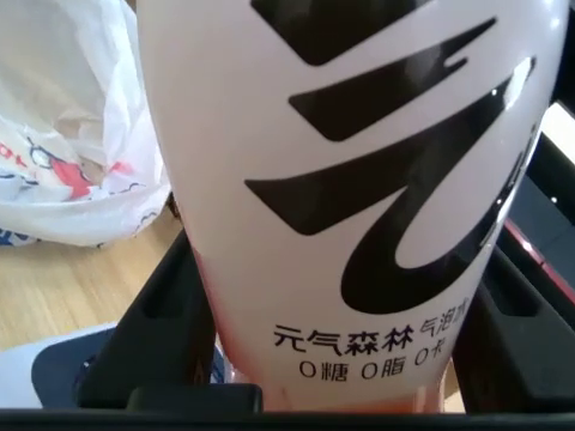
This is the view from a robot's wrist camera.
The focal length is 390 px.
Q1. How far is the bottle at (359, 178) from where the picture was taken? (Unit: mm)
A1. 54 mm

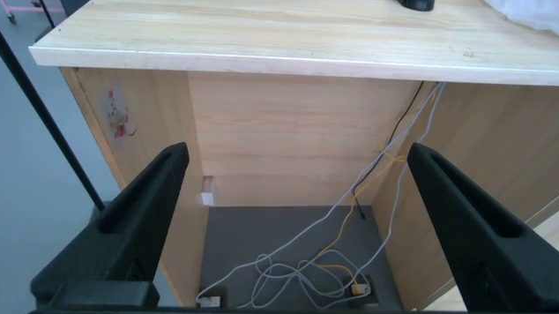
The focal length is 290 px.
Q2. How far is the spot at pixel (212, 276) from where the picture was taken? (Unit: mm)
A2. 1075 mm

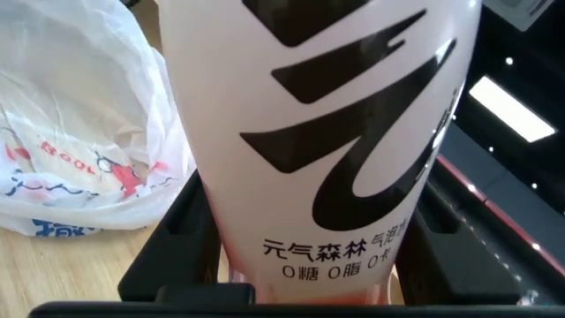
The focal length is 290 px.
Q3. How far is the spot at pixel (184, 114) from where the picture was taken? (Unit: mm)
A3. 64 mm

